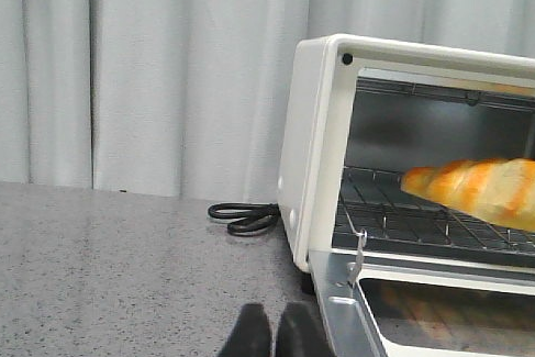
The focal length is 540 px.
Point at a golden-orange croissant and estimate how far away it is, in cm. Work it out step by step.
Pixel: (509, 193)
Endpoints: (503, 225), (515, 159)
Span in pixels = sqrt((515 - 503)**2 + (225 - 159)**2) = 67 px
Real span ~ 5.5 cm
Depth = focal length * real span / span in pixels = 540 * 5.5 / 67 = 44.3 cm
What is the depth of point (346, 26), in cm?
67.5
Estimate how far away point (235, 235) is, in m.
0.562
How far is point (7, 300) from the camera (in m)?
0.377
